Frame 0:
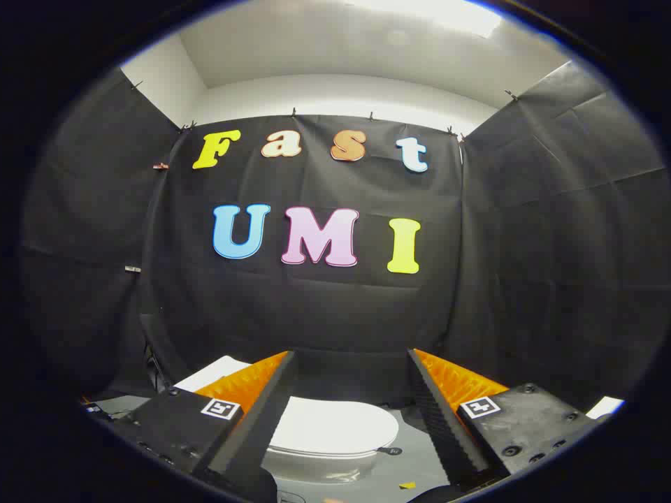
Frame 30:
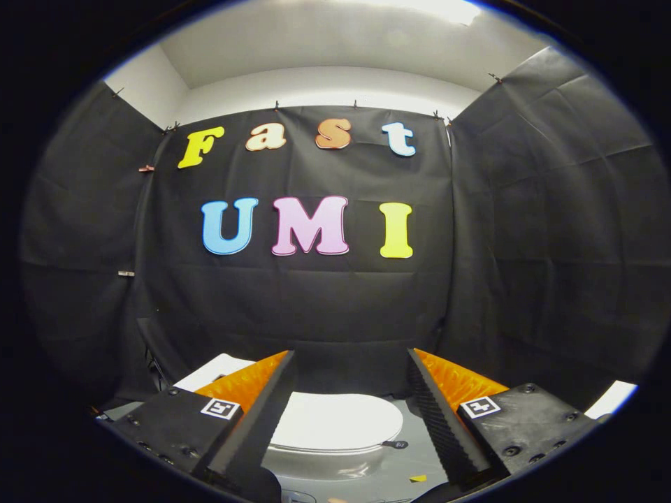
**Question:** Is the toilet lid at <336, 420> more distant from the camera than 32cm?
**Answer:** yes

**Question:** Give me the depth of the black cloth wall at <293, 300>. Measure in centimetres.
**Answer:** 98.6cm

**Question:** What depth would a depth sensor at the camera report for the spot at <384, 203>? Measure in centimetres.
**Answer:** 109.7cm

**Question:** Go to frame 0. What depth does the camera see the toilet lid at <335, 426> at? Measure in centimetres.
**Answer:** 51.8cm

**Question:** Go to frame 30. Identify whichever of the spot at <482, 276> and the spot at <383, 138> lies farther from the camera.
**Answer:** the spot at <383, 138>

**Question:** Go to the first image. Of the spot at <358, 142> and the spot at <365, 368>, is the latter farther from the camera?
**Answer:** no

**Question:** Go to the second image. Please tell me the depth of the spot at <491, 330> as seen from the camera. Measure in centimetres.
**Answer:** 80.1cm

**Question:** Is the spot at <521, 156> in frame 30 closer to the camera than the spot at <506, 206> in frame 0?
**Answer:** yes

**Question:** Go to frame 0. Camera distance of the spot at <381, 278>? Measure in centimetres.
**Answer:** 105.4cm

